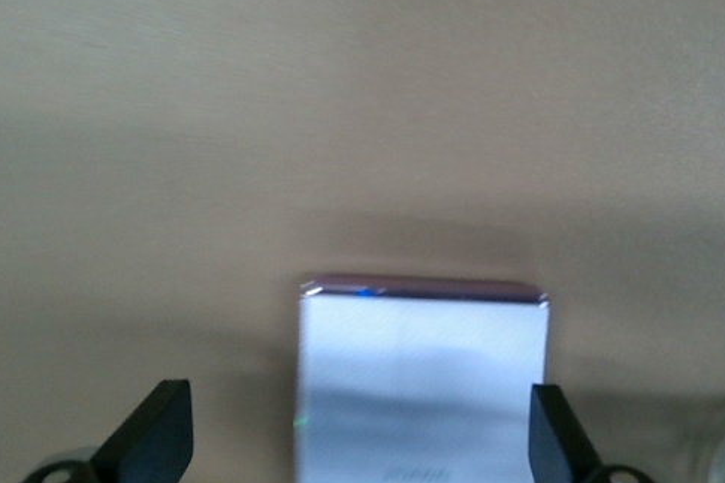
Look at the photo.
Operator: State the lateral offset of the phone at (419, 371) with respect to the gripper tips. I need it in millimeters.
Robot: 16 mm to the right
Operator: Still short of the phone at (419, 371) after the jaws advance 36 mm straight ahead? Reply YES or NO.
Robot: NO
